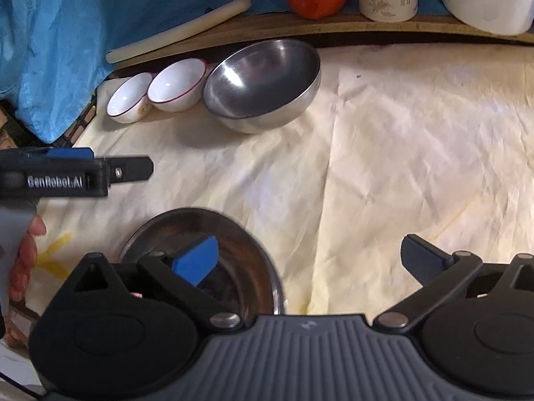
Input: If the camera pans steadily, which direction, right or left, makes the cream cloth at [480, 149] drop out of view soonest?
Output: Left
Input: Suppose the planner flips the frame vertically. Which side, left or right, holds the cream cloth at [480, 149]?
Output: Right
